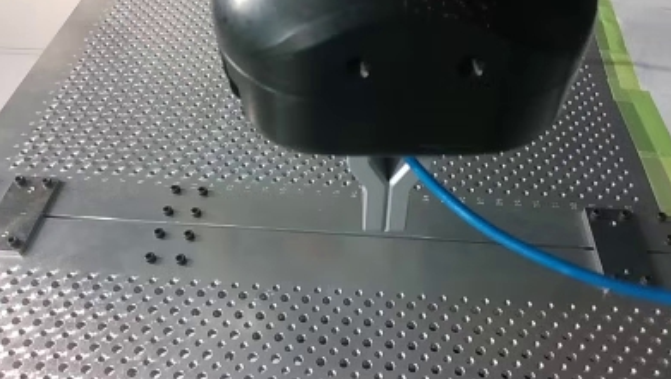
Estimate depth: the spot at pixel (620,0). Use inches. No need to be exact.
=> 33 inches
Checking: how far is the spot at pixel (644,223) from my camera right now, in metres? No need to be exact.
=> 0.55 metres
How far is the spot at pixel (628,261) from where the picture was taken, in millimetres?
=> 514 millimetres
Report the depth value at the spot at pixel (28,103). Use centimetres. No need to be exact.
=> 68 centimetres
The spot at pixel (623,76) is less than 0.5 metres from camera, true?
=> No
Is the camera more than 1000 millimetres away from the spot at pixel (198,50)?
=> No
